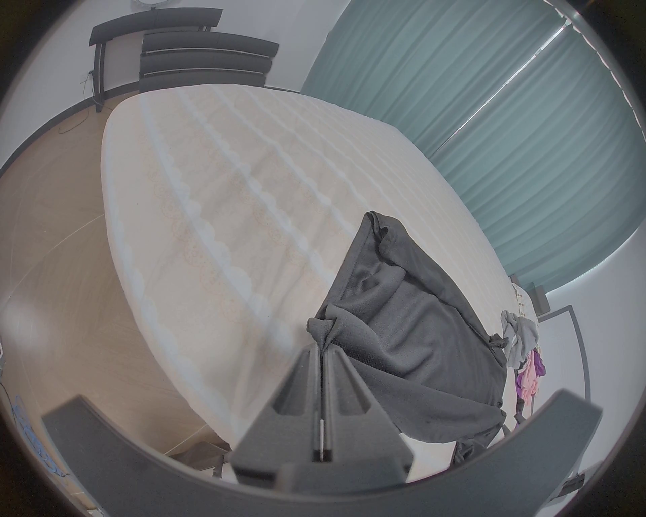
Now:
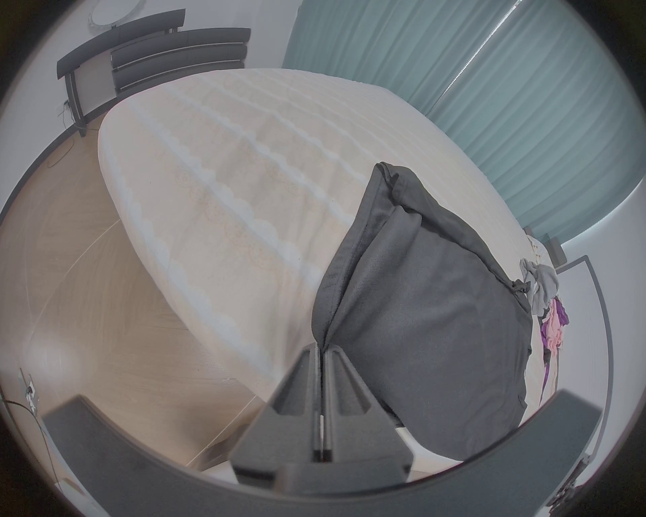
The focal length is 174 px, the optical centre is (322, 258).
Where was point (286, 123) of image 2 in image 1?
[285, 158]
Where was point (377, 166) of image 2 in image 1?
[367, 215]
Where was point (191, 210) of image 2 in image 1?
[171, 246]
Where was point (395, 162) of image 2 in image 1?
[386, 212]
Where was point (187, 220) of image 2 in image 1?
[165, 256]
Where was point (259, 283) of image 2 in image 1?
[226, 335]
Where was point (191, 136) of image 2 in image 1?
[186, 158]
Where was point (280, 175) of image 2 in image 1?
[266, 219]
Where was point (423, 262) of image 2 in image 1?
[397, 323]
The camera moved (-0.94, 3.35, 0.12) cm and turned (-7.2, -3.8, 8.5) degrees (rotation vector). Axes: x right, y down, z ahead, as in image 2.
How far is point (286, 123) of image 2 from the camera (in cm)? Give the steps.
Same point in image 1: (285, 158)
Lens distortion: too large to triangulate
Depth ≈ 22.0 cm
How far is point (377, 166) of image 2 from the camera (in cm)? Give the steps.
Same point in image 1: (367, 215)
Lens distortion: too large to triangulate
Depth ≈ 24.2 cm
